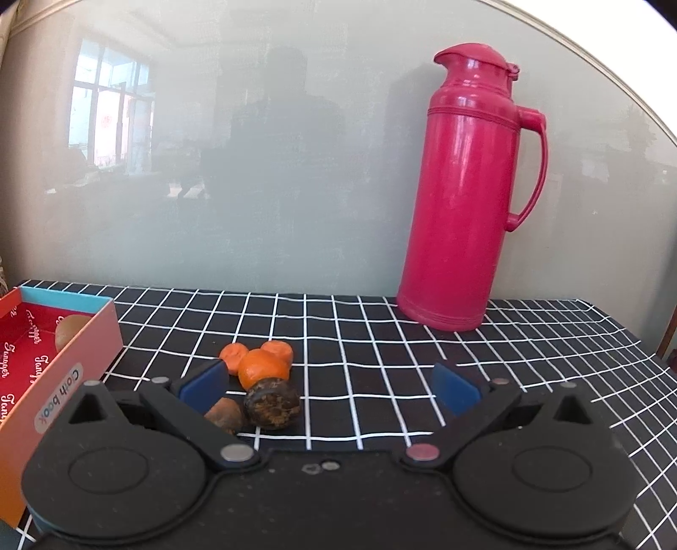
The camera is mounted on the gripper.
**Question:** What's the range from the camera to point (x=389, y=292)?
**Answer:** About 51cm

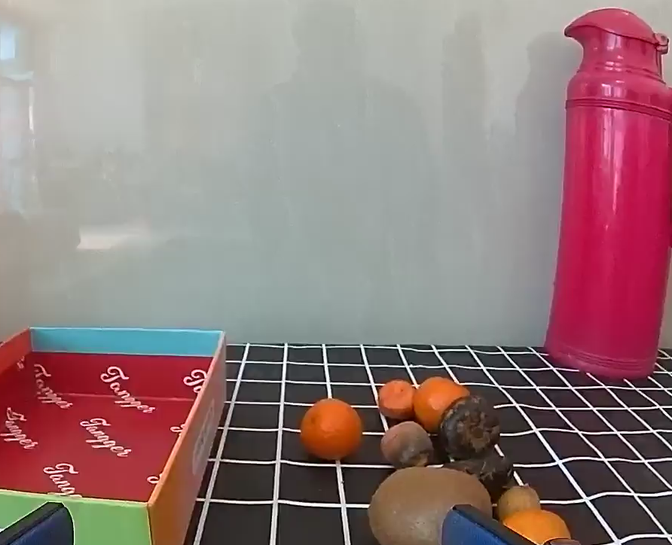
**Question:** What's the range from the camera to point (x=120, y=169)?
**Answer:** About 59cm

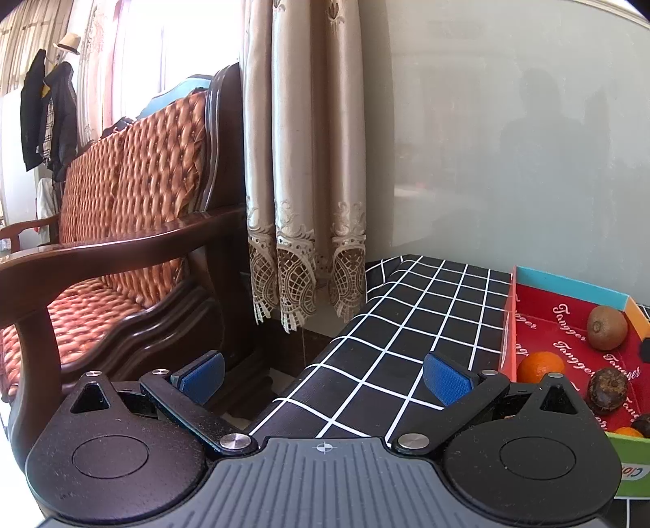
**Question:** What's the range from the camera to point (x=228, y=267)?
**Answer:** About 58cm

